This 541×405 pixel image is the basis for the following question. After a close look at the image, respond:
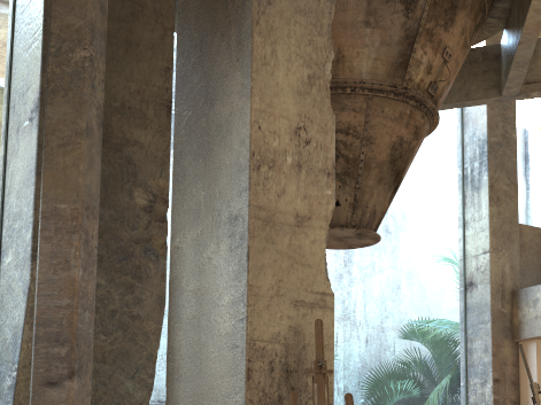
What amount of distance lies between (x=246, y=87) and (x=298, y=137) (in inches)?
17.3

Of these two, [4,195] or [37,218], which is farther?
[4,195]

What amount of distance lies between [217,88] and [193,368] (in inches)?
71.9

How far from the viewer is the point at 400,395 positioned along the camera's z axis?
178 feet

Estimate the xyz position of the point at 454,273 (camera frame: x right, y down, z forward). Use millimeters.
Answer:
(10611, 4151, 58717)

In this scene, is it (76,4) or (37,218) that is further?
(37,218)

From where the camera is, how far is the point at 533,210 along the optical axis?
62608mm

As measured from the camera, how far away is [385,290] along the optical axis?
190ft

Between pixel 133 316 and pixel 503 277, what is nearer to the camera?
pixel 133 316

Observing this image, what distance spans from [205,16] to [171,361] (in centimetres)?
235

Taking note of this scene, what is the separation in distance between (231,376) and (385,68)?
180 inches

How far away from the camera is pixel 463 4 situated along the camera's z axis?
395 inches

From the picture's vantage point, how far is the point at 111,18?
1001 cm

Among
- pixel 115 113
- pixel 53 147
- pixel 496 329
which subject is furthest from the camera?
pixel 496 329

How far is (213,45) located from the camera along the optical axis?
6870 millimetres

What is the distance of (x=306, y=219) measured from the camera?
6280 mm

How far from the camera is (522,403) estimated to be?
13849 mm

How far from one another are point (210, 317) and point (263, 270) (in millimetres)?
523

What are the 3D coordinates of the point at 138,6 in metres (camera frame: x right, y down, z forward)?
(-1.30, -1.91, 10.20)

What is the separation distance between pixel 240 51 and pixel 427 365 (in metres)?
49.1

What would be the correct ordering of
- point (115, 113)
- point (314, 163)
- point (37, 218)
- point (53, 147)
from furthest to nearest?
point (115, 113) → point (37, 218) → point (53, 147) → point (314, 163)

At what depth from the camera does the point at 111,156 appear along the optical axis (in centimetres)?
965

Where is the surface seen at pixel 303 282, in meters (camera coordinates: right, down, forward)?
(0.20, 0.49, 6.16)
